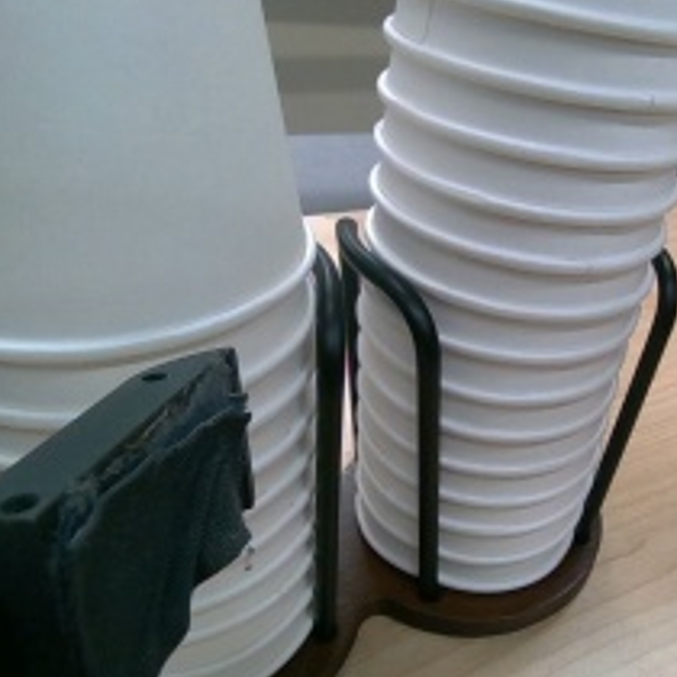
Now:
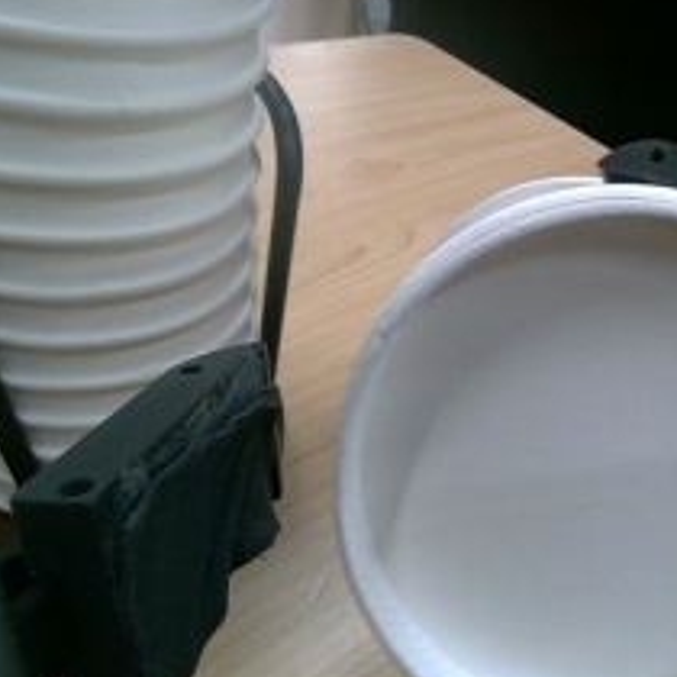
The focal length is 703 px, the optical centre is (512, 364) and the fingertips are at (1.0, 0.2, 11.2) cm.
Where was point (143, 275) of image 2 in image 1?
[557, 389]
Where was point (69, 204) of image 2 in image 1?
[529, 333]
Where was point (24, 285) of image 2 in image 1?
[481, 390]
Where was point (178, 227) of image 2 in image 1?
[593, 354]
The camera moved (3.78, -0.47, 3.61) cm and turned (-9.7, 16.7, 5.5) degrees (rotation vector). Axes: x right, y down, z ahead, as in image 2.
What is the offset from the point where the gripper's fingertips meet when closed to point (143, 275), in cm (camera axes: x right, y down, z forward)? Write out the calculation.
In image 1: (557, 389)
Lens distortion: small
Corrected for the turn = (557, 389) rotated by (9.7, -16.7, -5.5) degrees = (345, 273)
Disparity in x = 345 - 143 = 202 px
Pixels from centre = 345 - 512 = -167 px
Depth = (focal length * move right - pixels from centre * move ahead) / disparity = (703 * 3.78 - (-167) * 3.61) / 202 = (2657.34 - (-602.87)) / 202 = 3260.21 / 202 = 16.1 cm
Right of the camera = (x - centre x) * depth / focal length = (143 - 512) * 16.1 / 703 = -8.5 cm
Down from the camera = (y - centre y) * depth / focal length = (275 - 364) * 16.1 / 703 = -2.0 cm
From the fingertips = (right, down, depth) - fingertips = (-8.5, -2.0, 16.1) - (1.0, 0.2, 11.2) = (-9.5, -2.2, 4.9) cm
Between the fingers? no
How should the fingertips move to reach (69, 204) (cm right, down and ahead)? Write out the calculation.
In image 1: (529, 333)
Lens distortion: small
Corrected for the turn = (529, 333) rotated by (9.7, -16.7, -5.5) degrees = (308, 216)
Disparity in x = 308 - 69 = 239 px
Pixels from centre = 308 - 512 = -204 px
Depth = (focal length * move right - pixels from centre * move ahead) / disparity = (703 * 3.78 - (-204) * 3.61) / 239 = (2657.34 - (-736.44)) / 239 = 3393.78 / 239 = 14.2 cm
Right of the camera = (x - centre x) * depth / focal length = (69 - 512) * 14.2 / 703 = -8.9 cm
Down from the camera = (y - centre y) * depth / focal length = (204 - 364) * 14.2 / 703 = -3.2 cm
From the fingertips = (right, down, depth) - fingertips = (-8.9, -3.2, 14.2) - (1.0, 0.2, 11.2) = (-9.9, -3.4, 3.0) cm
Between the fingers? no
